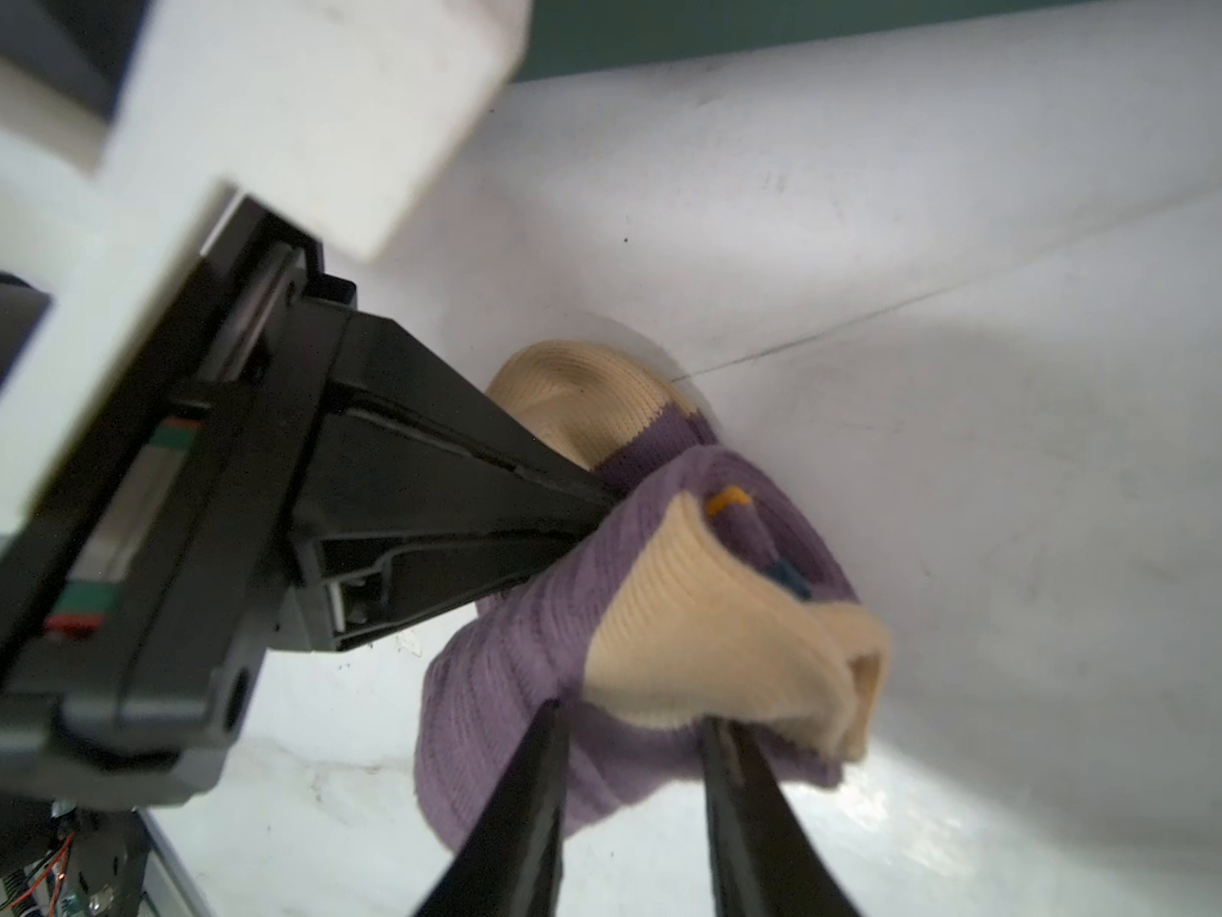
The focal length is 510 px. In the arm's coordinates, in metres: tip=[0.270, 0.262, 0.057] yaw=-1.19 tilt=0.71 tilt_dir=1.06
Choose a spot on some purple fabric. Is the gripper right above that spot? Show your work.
Purple fabric: pixel (513, 660)
Going straight down, the gripper lands at: (623, 726)
Gap right in the image ≈ -0.021 m
Gap up in the image ≈ 0.010 m
Image right, in the arm's axes = (cos(yaw), sin(yaw)) = (cos(-1.19), sin(-1.19)) = (0.372, -0.928)
Image up, in the arm's axes = (-sin(yaw), cos(yaw)) = (0.928, 0.372)
Move = gap right × image right + gap up × image up = -0.021 × (0.372, -0.928) + 0.010 × (0.928, 0.372) = (0.001, 0.023) m
Goal = tip + move = (0.270, 0.262) + (0.001, 0.023) = (0.271, 0.285) m
Distance to move = √(0.001² + 0.023²) = 0.023 m
Lined up (within 0.02 m)? 0.023 ≥ 0.02, so no
